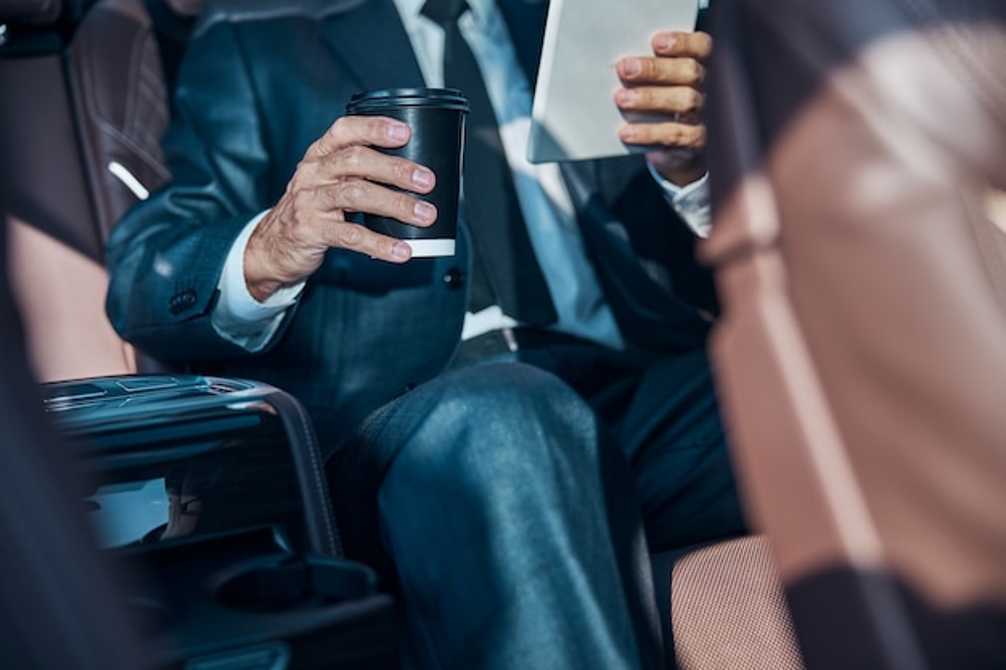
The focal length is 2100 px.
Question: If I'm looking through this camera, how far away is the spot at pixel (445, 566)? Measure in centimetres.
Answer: about 145.4 centimetres

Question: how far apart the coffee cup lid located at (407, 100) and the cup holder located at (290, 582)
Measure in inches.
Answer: about 17.0 inches

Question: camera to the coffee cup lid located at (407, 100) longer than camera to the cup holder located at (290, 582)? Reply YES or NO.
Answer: YES

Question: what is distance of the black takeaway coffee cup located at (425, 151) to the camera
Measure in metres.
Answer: about 1.579 metres

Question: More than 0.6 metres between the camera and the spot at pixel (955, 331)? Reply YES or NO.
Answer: YES

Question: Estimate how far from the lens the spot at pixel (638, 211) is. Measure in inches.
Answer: about 81.4 inches

